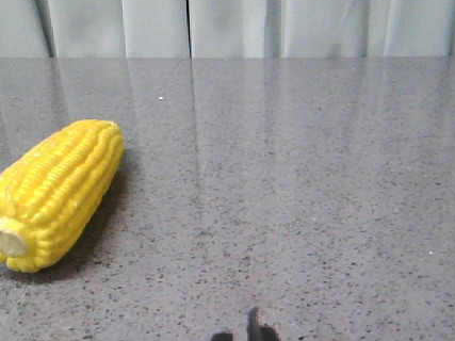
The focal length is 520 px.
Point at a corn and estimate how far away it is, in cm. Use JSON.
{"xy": [31, 213], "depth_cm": 25.3}
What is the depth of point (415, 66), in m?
0.69
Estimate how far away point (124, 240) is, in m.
0.31
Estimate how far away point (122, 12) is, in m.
0.74
